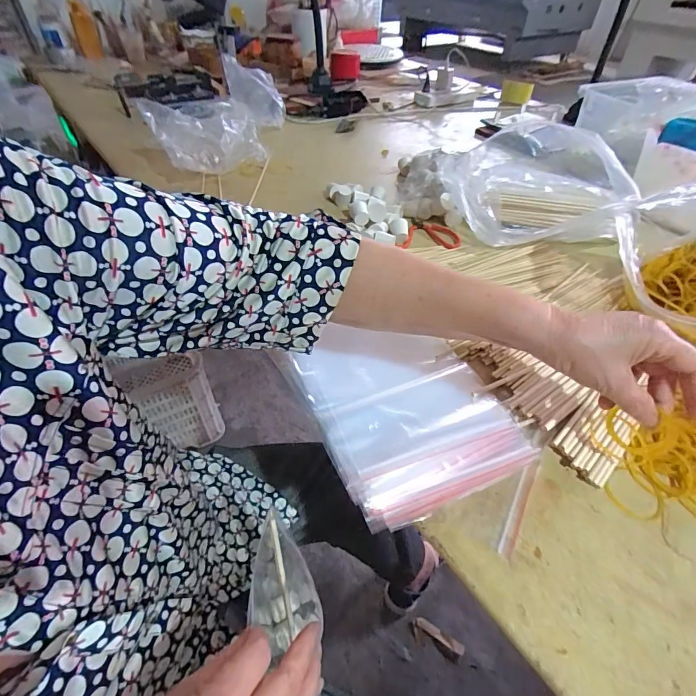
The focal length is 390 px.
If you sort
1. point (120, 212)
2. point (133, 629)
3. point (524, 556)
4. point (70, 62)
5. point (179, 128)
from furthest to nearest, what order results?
point (70, 62)
point (179, 128)
point (524, 556)
point (133, 629)
point (120, 212)

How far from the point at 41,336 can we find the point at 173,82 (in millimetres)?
960

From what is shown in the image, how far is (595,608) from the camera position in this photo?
28.8 centimetres

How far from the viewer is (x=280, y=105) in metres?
0.922

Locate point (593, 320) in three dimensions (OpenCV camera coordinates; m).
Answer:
(0.188, -0.021, 0.301)

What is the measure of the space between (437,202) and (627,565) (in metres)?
0.554

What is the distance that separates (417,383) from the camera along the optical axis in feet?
1.395

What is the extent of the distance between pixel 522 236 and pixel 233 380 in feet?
3.385

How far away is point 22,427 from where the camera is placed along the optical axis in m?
0.218

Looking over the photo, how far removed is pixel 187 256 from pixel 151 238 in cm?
2.5

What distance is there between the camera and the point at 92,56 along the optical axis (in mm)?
1170

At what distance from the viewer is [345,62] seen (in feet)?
3.920

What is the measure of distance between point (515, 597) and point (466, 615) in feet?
2.435

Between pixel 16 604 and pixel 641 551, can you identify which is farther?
pixel 641 551

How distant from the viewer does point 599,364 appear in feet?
0.958

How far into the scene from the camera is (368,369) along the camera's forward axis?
17.37 inches

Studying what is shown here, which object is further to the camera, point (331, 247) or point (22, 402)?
point (331, 247)

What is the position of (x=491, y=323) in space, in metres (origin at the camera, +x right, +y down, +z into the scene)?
(0.115, -0.020, 0.314)

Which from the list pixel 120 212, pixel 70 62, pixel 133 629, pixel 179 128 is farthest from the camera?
pixel 70 62

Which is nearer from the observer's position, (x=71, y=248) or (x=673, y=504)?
(x=71, y=248)

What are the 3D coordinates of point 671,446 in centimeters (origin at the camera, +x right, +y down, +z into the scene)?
(29.9, 9.1, 36.2)

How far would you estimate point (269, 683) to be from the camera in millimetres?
257

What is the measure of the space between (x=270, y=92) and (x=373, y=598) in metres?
1.203
